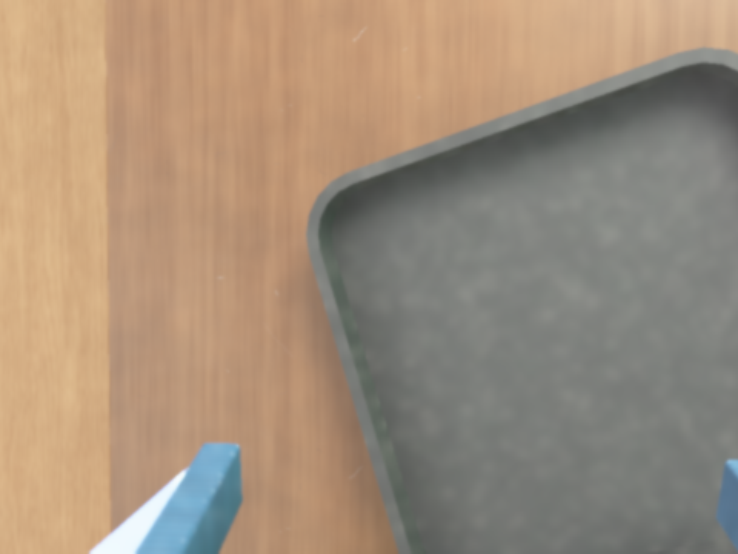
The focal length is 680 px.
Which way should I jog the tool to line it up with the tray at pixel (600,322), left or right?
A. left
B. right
B
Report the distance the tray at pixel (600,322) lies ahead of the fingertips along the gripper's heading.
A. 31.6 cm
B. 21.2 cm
B
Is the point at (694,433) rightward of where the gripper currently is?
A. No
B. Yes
B
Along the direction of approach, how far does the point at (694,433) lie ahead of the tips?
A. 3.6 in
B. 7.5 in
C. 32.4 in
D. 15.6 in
B
